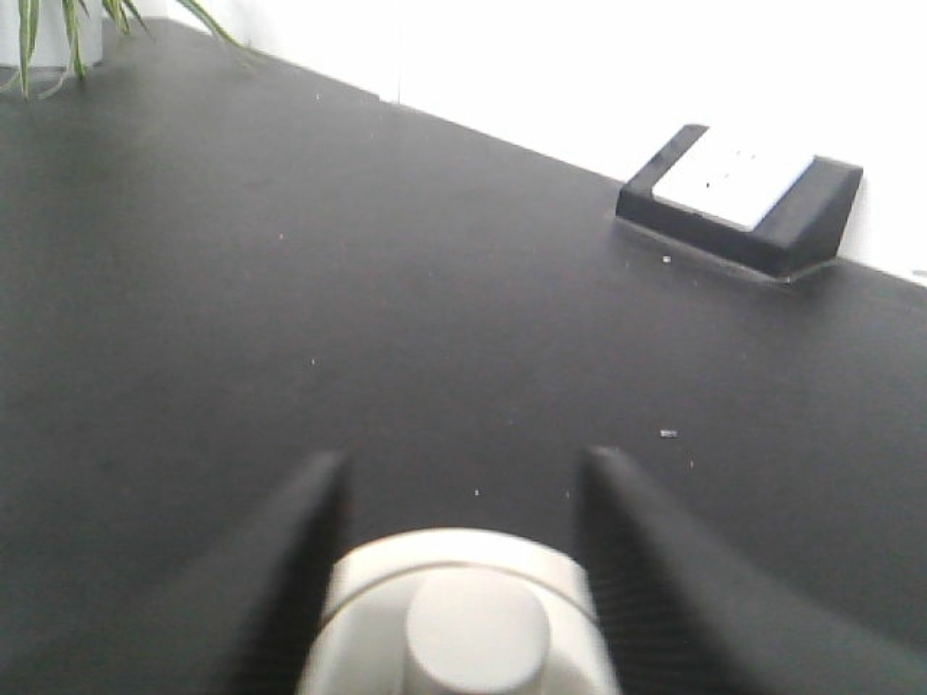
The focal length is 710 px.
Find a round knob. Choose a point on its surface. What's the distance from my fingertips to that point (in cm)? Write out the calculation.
Where the fingertips would meet: at (462, 502), depth: about 12.0 cm
Round knob: at (478, 629), depth: about 10.7 cm
Forward = object depth - fingertip depth = 10.7 - 12.0 = -1.3 cm
Right of the fingertips: about 0.2 cm
Down from the fingertips: about 1.5 cm
Straight-line distance = sqrt(forward^2 + right^2 + down^2) = sqrt((-1.3)^2 + 0.2^2 + 1.5^2) = 2.0 cm
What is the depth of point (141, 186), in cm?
57.4
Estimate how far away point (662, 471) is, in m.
0.307
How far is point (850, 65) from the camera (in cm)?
51.3
